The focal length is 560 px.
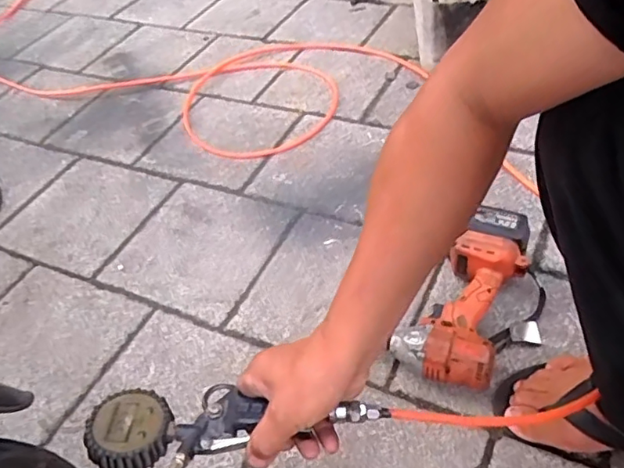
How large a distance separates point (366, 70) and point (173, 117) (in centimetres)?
42.0

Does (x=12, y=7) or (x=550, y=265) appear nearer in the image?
(x=550, y=265)

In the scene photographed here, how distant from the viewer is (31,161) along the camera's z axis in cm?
111.3

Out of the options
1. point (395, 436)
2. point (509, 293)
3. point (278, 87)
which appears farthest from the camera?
point (278, 87)

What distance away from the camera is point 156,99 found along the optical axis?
1.229 metres

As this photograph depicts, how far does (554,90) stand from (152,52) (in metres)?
1.216

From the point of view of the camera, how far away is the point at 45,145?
114.8cm

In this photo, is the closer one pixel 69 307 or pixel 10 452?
pixel 10 452

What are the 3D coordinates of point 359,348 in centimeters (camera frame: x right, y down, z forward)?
(4.0, 9.6, 46.3)

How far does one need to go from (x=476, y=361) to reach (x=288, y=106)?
2.304ft

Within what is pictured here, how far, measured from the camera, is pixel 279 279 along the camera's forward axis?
83.0 centimetres

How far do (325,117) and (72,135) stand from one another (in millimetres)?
511

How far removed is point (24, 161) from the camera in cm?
111.2

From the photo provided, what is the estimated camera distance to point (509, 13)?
0.333 m

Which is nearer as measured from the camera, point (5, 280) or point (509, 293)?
point (509, 293)

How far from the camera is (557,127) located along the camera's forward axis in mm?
347

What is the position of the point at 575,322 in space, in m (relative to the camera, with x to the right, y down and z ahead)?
(0.338, 0.114, 0.700)

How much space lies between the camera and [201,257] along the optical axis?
2.908 ft

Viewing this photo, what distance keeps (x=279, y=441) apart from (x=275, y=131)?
723mm

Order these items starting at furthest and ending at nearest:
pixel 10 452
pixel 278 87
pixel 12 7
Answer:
1. pixel 12 7
2. pixel 278 87
3. pixel 10 452

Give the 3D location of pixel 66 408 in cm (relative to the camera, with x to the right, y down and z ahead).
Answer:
(-31.5, 22.5, 73.4)

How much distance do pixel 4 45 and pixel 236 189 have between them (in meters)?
0.860

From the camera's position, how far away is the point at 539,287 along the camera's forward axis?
73.0cm
